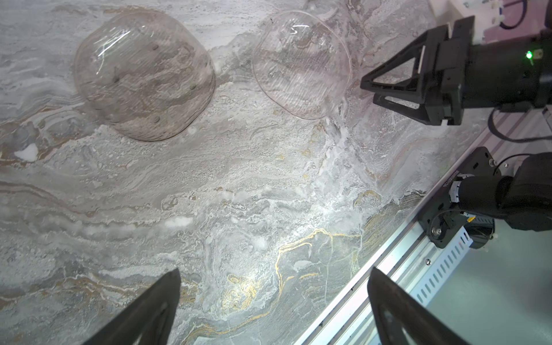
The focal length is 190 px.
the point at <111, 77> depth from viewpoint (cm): 24
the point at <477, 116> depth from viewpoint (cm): 38
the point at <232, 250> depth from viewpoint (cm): 26
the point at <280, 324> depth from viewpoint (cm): 27
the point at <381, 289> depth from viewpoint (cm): 8
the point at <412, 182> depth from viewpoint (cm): 34
